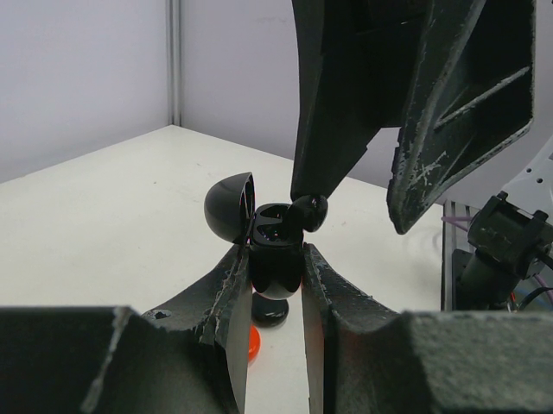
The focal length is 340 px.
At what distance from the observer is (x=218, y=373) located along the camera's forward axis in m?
0.069

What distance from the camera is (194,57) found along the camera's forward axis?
85.3 cm

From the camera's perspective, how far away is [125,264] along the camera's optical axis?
1.441 feet

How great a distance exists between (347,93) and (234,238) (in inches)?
3.20

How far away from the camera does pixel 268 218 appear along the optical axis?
130 millimetres

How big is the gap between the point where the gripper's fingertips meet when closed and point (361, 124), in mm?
72

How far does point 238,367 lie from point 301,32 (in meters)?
0.132

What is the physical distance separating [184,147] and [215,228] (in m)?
0.710

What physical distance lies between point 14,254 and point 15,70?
1.068 feet

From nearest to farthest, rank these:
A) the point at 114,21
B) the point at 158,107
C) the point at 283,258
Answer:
the point at 283,258
the point at 114,21
the point at 158,107

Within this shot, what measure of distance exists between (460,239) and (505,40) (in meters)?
0.553

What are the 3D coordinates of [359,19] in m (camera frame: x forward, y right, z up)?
(0.149, 0.036, 0.085)

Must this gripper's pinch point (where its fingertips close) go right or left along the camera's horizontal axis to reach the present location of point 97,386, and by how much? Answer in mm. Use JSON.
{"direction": "left", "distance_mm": 17}

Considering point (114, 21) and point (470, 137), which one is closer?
point (470, 137)

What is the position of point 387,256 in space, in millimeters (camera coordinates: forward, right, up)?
(532, 174, -73)

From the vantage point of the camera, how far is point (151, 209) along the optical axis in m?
0.556

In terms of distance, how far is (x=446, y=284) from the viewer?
491 mm

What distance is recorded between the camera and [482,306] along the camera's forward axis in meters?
0.450

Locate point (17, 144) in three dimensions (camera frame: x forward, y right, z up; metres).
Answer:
(0.587, -0.454, 0.116)

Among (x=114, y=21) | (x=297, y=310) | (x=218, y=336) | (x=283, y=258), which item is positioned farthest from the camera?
(x=114, y=21)

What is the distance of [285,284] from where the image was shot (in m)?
0.125

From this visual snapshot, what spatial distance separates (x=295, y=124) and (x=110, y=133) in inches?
16.80

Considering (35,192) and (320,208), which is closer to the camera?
(320,208)

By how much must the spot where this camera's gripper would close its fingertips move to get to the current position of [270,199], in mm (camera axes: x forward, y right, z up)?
(485, -11, 38)

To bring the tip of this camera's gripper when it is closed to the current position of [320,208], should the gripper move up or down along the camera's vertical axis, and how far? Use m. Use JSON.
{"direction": "up", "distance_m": 0.019}

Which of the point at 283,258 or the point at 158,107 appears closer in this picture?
the point at 283,258

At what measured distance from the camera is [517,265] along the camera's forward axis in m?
0.400
